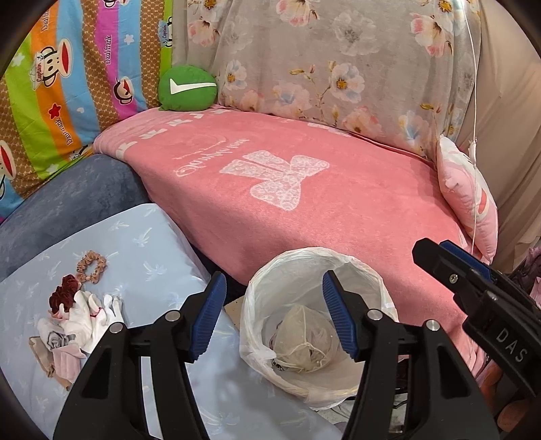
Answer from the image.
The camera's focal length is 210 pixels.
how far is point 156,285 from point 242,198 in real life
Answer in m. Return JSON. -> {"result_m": 0.238}
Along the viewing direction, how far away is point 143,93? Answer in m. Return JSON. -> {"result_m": 0.790}
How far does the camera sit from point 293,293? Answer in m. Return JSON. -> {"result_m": 0.430}
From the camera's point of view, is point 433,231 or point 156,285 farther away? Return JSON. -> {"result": "point 433,231"}
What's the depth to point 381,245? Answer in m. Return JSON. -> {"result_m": 0.363}
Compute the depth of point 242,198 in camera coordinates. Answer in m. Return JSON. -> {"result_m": 0.419}
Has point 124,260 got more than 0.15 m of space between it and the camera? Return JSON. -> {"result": true}
